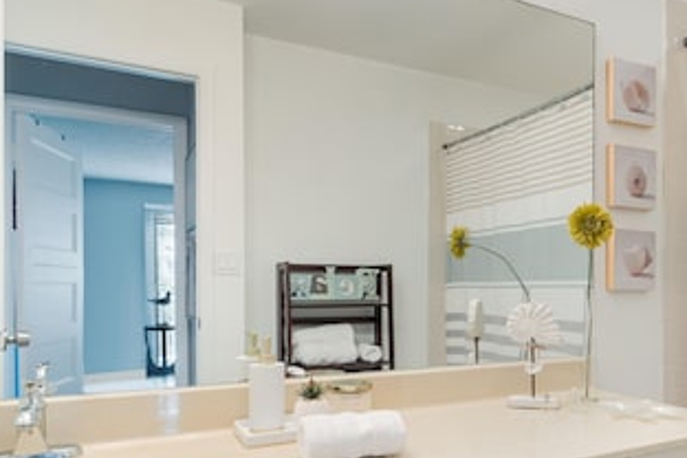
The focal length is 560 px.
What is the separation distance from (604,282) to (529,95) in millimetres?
651

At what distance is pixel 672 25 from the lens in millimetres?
1878

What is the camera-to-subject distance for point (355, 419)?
104 centimetres

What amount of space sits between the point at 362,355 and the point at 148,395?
0.51 m

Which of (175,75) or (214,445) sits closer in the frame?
(214,445)

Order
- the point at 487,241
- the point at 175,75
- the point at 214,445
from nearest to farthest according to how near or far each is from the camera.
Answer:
the point at 214,445
the point at 175,75
the point at 487,241

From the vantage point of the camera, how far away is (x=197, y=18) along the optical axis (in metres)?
1.42

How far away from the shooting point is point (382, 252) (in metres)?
1.53

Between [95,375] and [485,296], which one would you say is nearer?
[95,375]

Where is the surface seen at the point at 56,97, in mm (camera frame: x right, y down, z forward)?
(-572, -258, 1335)

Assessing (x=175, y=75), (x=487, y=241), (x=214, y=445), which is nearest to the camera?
(x=214, y=445)

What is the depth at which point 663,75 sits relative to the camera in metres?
1.84

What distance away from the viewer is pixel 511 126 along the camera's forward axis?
172cm

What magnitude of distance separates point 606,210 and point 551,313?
404 mm

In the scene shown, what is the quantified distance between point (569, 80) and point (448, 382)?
3.42ft

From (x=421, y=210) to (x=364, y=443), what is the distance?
2.45ft

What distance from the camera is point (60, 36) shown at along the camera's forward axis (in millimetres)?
1340

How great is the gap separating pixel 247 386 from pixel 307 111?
70 centimetres

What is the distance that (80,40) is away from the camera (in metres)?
1.35

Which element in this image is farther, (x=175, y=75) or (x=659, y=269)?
(x=659, y=269)

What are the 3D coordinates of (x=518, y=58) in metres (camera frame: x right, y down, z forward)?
(0.56, -0.52, 1.72)

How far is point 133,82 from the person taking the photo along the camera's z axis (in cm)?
137

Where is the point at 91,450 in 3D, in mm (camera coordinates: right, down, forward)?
(-485, 448, 1174)
